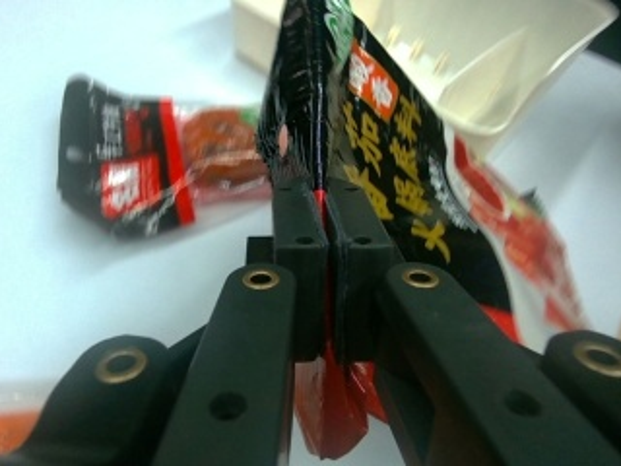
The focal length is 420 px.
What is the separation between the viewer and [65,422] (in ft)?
0.16

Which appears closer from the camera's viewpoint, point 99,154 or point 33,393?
point 33,393

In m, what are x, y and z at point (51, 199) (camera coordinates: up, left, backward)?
(0.019, 0.144, -0.225)

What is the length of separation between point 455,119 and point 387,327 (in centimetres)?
19.5

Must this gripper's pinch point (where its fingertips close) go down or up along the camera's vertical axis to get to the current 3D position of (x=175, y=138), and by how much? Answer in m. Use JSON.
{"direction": "up", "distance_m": 0.052}

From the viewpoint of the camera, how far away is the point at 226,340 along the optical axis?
0.06 meters

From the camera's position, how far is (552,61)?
30.9cm

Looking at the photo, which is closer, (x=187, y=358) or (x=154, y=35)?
(x=187, y=358)

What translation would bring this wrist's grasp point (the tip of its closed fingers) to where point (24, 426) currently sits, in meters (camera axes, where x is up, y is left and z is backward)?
(-0.077, 0.106, -0.043)

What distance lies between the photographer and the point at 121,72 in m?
0.30

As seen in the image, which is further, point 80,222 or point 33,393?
point 80,222

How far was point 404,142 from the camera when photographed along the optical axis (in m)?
0.14

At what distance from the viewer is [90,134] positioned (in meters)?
0.24

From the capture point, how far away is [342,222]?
93 mm

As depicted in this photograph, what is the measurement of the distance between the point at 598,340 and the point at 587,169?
31.8cm

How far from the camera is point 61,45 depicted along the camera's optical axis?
12.30 inches

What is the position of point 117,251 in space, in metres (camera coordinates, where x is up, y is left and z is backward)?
(-0.010, 0.100, -0.212)

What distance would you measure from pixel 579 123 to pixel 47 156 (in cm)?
40.7

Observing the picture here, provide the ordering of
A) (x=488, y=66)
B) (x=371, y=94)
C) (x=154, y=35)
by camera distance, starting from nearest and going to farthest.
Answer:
1. (x=371, y=94)
2. (x=488, y=66)
3. (x=154, y=35)

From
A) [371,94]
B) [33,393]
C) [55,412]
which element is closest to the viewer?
[55,412]

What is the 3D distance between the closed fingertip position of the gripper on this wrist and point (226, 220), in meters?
0.14

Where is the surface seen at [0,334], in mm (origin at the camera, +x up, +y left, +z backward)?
(-45, 136, -176)

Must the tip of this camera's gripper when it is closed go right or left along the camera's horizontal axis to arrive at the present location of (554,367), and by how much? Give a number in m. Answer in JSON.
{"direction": "right", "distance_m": 0.036}

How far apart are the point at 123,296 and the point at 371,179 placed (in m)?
0.13

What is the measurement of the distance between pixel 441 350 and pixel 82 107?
0.26 meters

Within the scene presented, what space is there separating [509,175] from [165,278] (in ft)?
0.80

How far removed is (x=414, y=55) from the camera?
0.37 m
